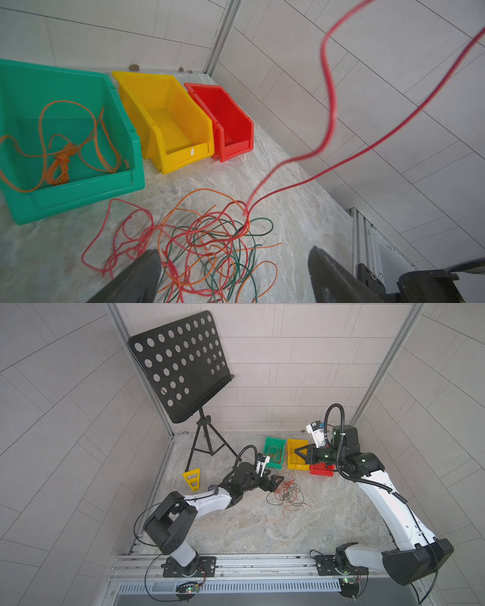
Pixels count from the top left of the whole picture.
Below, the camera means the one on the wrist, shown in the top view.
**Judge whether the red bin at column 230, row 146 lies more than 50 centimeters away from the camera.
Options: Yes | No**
No

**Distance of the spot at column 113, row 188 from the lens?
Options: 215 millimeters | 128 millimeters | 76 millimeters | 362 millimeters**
215 millimeters

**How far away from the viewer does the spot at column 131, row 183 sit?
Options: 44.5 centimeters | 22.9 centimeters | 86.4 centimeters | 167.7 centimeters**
22.9 centimeters

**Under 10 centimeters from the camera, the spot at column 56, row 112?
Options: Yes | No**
No

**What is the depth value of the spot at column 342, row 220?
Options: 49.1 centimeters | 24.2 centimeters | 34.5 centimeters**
49.1 centimeters

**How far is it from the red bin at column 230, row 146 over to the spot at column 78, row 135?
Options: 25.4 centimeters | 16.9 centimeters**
25.4 centimeters

